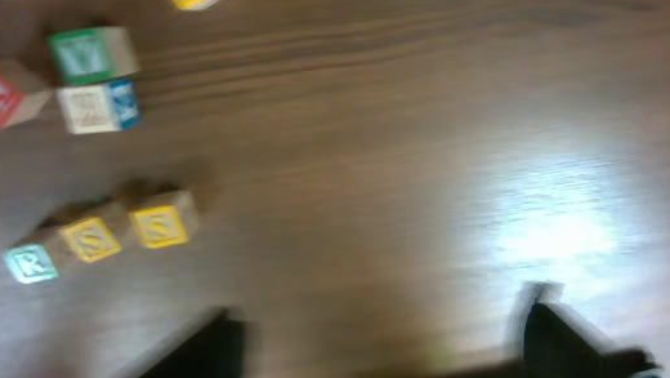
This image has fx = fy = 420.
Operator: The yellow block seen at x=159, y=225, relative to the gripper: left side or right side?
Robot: left
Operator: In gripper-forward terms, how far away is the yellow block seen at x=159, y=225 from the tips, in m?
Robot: approx. 0.185 meters
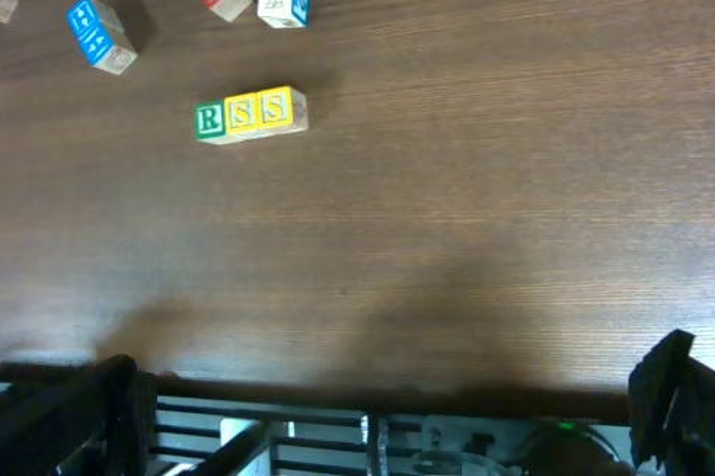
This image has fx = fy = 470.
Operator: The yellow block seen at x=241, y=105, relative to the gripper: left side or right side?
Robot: left
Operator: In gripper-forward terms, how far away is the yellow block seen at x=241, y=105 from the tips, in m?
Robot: approx. 0.315 meters
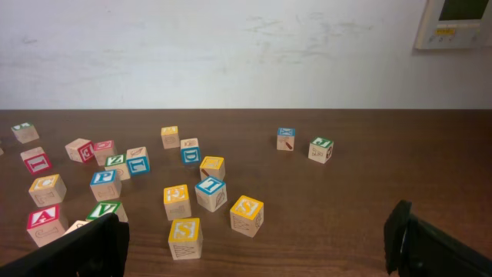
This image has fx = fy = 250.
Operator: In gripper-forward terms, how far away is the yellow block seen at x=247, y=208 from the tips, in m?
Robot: approx. 0.161 meters
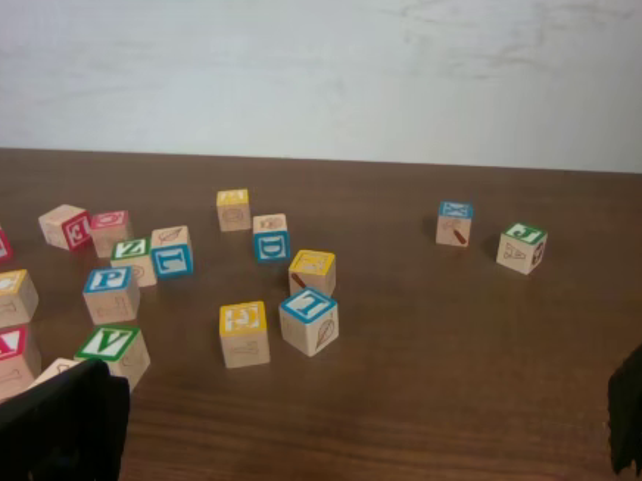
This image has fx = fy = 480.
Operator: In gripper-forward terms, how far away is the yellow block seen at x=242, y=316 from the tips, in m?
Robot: approx. 0.199 meters
